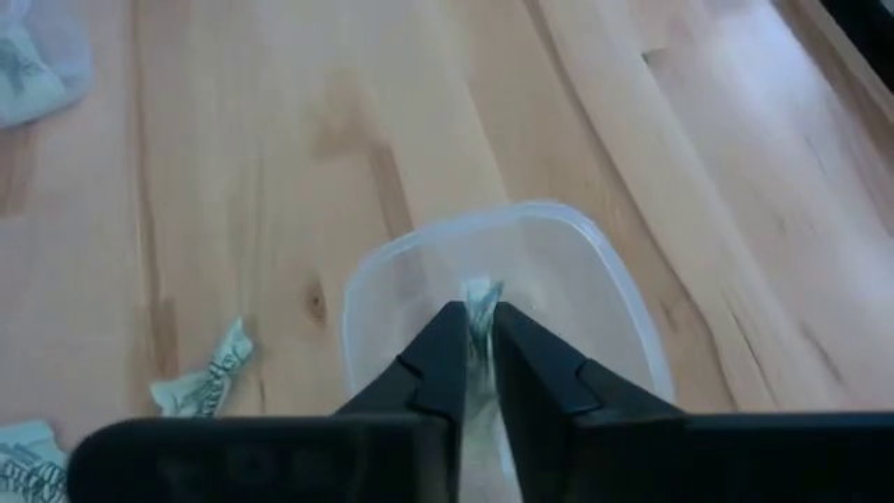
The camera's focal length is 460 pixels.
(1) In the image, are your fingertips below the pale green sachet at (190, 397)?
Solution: No.
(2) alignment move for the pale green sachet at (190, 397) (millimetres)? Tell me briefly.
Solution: Go 108 millimeters to the left and 60 millimeters down.
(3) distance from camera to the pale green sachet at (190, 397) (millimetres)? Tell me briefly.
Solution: I'd estimate 176 millimeters.
